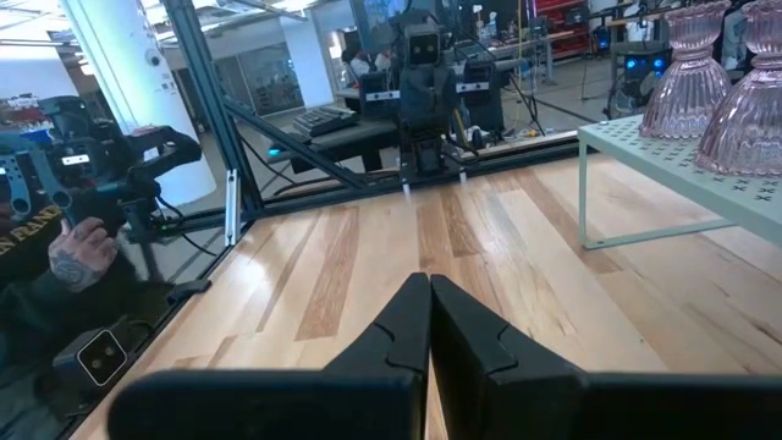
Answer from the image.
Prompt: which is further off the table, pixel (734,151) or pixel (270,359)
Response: pixel (734,151)

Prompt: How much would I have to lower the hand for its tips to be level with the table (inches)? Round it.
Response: approx. 7 in

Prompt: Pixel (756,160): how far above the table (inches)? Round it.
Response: approx. 6 in

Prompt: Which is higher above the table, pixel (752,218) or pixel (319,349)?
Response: pixel (752,218)

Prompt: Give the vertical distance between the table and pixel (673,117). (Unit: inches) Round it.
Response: approx. 6 in

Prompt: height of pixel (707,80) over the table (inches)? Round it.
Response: approx. 7 in

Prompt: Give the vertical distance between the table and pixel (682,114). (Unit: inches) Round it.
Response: approx. 6 in

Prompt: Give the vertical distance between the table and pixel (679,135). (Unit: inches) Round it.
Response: approx. 5 in

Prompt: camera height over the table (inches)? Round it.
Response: approx. 10 in

